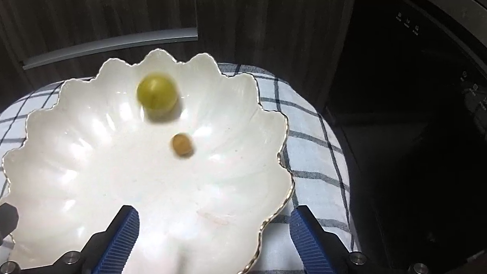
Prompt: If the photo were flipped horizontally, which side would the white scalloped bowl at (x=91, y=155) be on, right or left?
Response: right

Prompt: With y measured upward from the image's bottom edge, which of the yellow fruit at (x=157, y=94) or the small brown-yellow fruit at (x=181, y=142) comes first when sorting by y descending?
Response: the yellow fruit

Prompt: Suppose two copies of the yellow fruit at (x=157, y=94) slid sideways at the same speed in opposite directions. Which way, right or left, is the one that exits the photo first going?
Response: left

